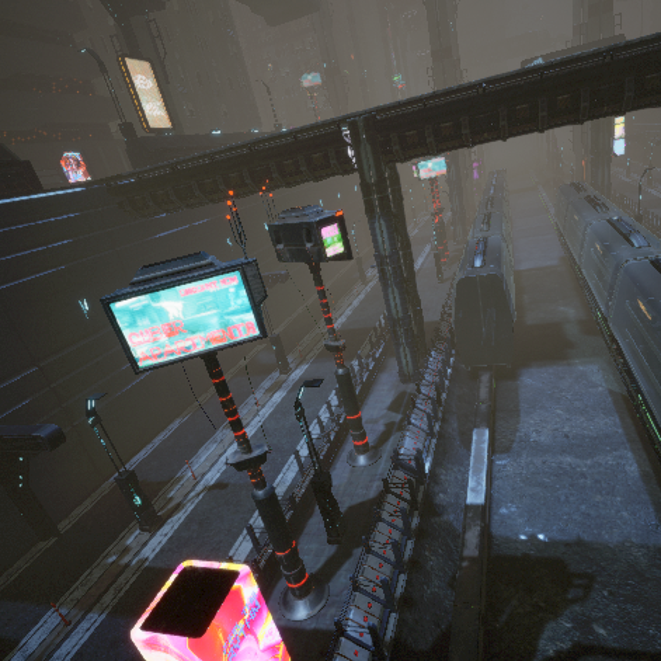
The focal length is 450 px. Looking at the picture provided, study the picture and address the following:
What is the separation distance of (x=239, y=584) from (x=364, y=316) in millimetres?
22818

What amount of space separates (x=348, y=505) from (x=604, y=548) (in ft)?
26.4

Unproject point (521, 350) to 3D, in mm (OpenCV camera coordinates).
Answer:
(11030, 1184, 24824)

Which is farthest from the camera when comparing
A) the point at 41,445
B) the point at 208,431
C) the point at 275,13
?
the point at 275,13

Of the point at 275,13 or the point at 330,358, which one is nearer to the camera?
the point at 330,358

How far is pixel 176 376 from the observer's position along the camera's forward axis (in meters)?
25.8

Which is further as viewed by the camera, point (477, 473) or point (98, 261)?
point (98, 261)

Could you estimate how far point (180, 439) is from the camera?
896 inches

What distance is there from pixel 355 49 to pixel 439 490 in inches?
3210

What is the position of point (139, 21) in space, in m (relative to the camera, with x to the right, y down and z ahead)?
(-11.63, -19.03, 30.84)

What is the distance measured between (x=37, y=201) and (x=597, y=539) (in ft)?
78.6

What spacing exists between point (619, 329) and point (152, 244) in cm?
2307

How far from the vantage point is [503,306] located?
20.5 m

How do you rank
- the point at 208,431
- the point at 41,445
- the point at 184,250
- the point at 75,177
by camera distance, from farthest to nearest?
the point at 75,177 > the point at 184,250 > the point at 208,431 > the point at 41,445

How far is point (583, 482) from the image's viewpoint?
1464 centimetres

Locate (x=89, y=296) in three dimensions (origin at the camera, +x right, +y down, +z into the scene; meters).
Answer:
(-10.72, -1.39, 21.56)

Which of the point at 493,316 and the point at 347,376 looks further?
the point at 493,316

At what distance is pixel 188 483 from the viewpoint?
18966 millimetres

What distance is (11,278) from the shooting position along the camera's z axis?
60.6ft

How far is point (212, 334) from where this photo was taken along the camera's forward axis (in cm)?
903

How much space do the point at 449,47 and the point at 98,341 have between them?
1891 inches

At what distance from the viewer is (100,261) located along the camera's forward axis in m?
22.1

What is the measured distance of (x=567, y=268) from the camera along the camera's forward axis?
3590cm
